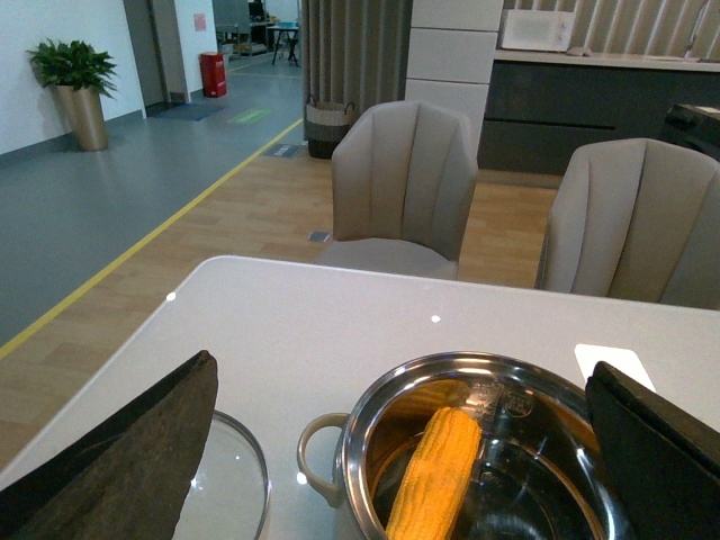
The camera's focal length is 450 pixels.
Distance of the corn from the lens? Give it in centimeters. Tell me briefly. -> It's about 36.7 cm away.
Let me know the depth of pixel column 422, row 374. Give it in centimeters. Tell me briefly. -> Roughly 40.7 cm.
